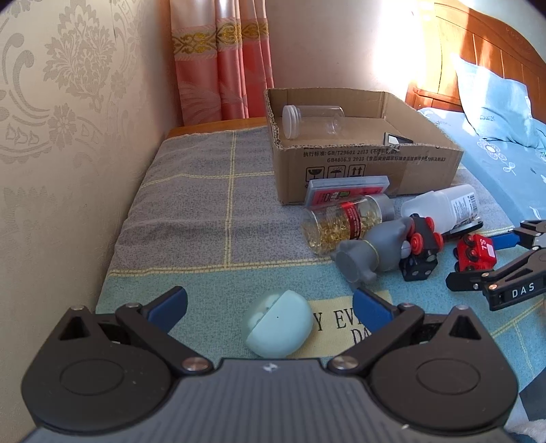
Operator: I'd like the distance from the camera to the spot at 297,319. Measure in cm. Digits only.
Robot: 18.0
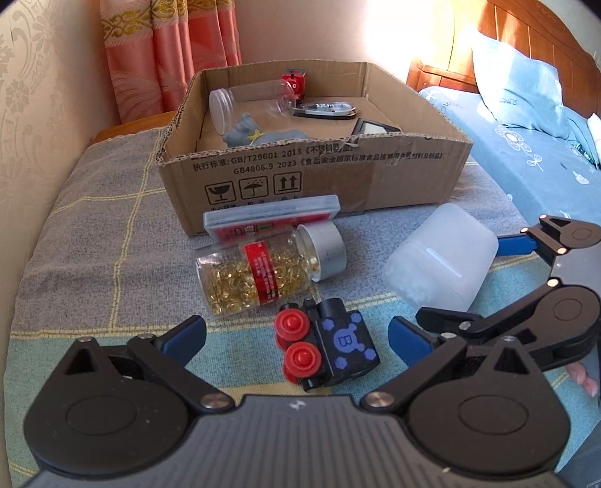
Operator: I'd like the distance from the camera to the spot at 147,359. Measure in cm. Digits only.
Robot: 7.4
